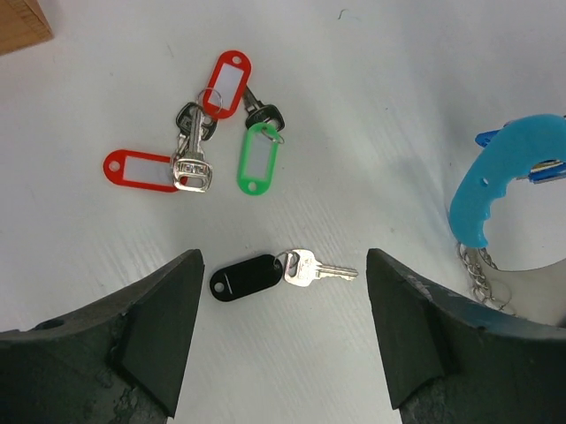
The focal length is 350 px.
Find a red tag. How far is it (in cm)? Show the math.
Position in the image: (233, 71)
Edges: (211, 78), (243, 92)
Size in the image = √((243 - 211)² + (92 - 78)²) = 35 px
True size ≈ 2.2 cm
Depth = focal length · true size / size in the image = 350 · 2.2 / 35 = 22.0 cm
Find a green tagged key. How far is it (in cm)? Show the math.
Position in the image: (262, 141)
Edges: (247, 194), (269, 124)
Size in the image = √((269 - 247)² + (194 - 124)²) = 73 px
True size ≈ 4.9 cm
Depth = focal length · true size / size in the image = 350 · 4.9 / 73 = 23.5 cm
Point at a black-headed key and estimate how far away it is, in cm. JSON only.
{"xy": [260, 112], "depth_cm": 22.9}
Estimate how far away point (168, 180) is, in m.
0.213
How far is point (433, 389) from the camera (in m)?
0.079
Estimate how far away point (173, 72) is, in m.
0.218
